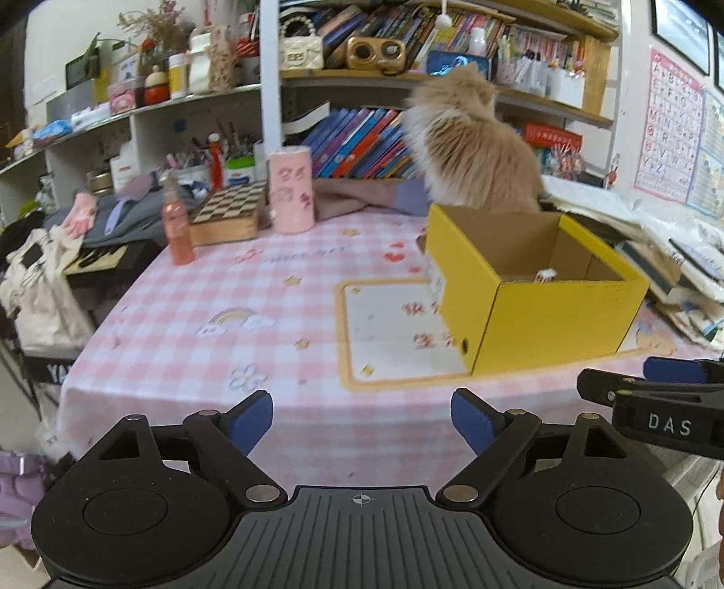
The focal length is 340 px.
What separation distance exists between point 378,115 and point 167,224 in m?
0.57

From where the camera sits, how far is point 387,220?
0.71 meters

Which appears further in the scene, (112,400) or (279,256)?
(279,256)

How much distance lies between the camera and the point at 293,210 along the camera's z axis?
0.62 metres

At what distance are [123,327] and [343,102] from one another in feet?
2.73

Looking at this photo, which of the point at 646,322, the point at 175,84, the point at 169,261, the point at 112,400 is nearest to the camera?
the point at 112,400

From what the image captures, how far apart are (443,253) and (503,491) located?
388 mm

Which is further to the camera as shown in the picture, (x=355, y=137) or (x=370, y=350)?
(x=355, y=137)

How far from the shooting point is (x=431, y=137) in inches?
22.84

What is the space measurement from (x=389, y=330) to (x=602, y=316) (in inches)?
10.36

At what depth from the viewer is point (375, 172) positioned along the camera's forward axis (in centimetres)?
84.6

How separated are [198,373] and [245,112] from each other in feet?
2.91

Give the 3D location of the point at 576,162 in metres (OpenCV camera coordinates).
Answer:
(0.635, -0.447, 0.788)

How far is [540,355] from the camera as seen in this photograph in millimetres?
346

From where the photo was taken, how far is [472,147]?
55.9 cm

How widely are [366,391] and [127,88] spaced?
1002 mm

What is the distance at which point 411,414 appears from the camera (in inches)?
12.98

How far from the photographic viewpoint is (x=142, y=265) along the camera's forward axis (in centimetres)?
55.6

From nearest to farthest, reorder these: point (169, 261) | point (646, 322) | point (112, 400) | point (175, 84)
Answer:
point (112, 400)
point (646, 322)
point (169, 261)
point (175, 84)

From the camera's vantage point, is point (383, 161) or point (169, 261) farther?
point (383, 161)

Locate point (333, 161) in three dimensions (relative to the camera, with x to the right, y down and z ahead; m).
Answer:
(-0.078, -0.394, 0.821)

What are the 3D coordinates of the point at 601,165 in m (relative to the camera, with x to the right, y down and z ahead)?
(0.730, -0.453, 0.773)

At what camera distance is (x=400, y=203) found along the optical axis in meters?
0.73
